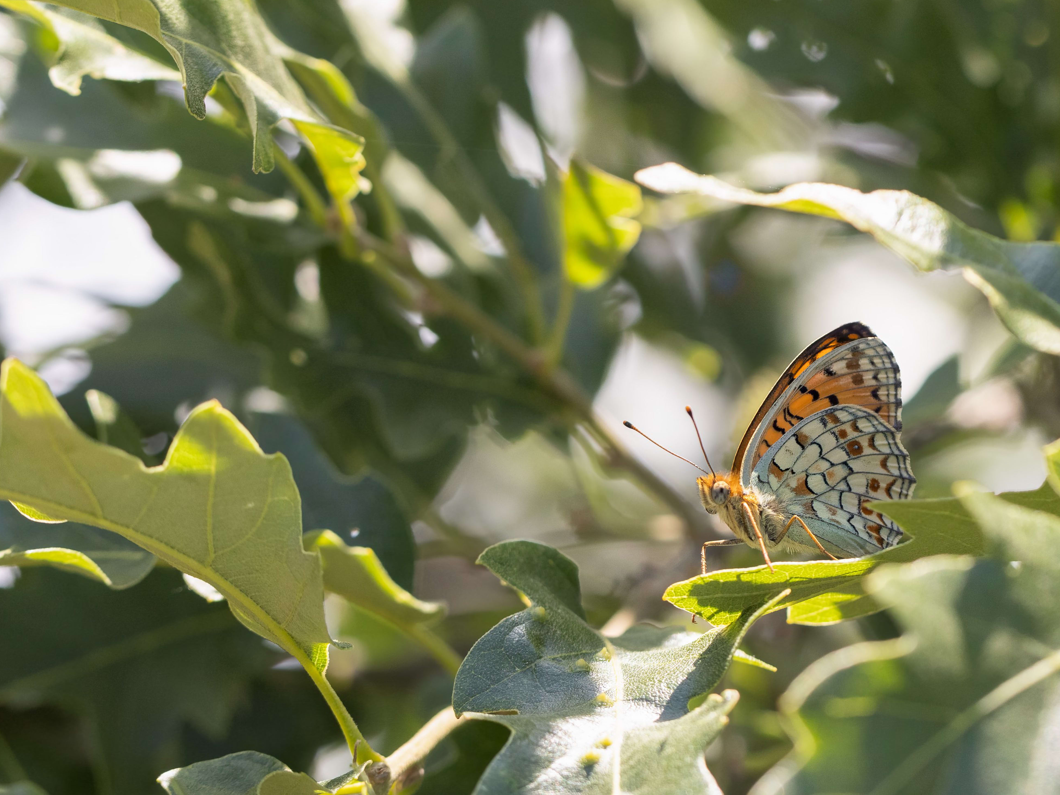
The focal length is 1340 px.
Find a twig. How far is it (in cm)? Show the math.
Pixel: (543, 377)
Endpoints: (364, 238), (708, 526)
Apparent size = √((708 − 364)² + (526 − 238)²) = 449 px
Physical size ≈ 7.6 cm
Distance from the camera = focal length × physical size / apparent size = 1340 × 7.6 / 449 = 22.7 cm
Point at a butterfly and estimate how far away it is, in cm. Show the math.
Pixel: (818, 455)
Endpoints: (703, 571), (881, 340)
Apparent size = √((881 − 703)² + (571 − 340)²) = 292 px
Physical size ≈ 4.5 cm
Distance from the camera = focal length × physical size / apparent size = 1340 × 4.5 / 292 = 20.7 cm
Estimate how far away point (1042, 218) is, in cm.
24.9
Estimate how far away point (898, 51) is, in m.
0.25
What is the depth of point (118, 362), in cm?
22.0
